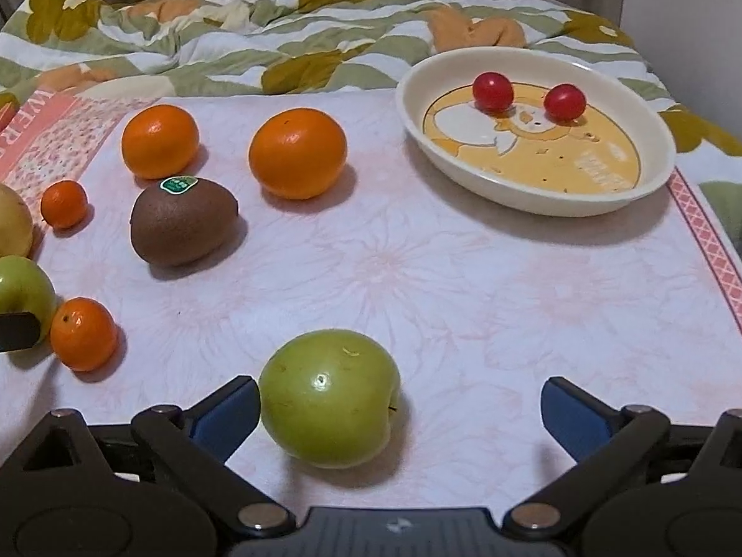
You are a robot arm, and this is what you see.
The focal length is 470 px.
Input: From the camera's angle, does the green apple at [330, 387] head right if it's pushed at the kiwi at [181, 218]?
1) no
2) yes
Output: 1) no
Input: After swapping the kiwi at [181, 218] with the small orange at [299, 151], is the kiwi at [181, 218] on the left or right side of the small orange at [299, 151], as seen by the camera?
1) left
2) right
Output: 2) right
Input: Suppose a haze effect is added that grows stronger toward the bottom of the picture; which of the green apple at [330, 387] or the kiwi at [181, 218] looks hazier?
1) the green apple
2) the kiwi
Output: 1) the green apple
